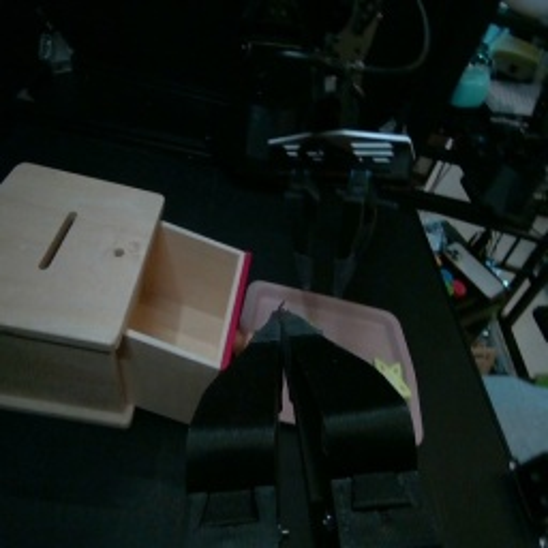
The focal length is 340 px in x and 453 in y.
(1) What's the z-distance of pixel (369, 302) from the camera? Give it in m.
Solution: It's roughly 0.501 meters from the lens.
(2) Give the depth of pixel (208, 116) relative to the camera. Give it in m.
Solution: The camera is 0.667 meters from pixel (208, 116).
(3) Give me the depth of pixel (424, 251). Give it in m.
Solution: Estimated at 0.600 meters.
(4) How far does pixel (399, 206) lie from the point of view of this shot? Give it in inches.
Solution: 26.1 inches or so.
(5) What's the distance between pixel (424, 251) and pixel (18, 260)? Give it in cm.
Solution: The distance is about 58.1 centimeters.
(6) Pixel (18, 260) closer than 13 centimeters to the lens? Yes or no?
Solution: no
